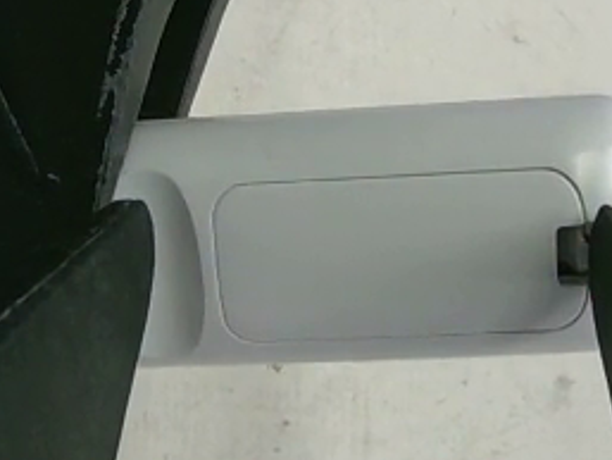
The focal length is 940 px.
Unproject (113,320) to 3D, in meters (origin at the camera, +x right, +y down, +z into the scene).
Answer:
(-0.027, 0.012, 0.137)

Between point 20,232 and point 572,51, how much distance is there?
0.451m

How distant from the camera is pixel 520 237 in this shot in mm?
148

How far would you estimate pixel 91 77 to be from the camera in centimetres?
14.0

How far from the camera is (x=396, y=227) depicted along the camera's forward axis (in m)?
0.151

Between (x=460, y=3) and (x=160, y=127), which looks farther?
(x=460, y=3)

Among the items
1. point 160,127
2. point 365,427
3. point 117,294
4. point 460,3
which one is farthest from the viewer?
point 460,3

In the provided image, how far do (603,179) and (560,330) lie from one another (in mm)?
26

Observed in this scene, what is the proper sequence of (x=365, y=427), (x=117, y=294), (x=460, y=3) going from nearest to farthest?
(x=117, y=294), (x=365, y=427), (x=460, y=3)

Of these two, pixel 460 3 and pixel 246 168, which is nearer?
pixel 246 168

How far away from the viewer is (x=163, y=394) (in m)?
0.388

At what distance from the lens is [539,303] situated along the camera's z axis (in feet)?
0.493

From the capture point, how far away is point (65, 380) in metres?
0.117

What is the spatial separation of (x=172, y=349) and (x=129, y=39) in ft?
0.183

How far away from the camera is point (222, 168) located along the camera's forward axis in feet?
0.511

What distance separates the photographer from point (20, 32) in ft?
0.456

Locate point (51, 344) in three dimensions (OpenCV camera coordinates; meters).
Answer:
(-0.029, 0.013, 0.112)

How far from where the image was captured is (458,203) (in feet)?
0.487

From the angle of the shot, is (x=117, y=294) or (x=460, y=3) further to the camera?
(x=460, y=3)

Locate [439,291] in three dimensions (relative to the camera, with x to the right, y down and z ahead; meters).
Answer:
(0.022, 0.010, 0.153)

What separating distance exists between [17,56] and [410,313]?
73 mm

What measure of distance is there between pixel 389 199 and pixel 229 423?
26.8 cm

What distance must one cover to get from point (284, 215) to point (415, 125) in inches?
1.02
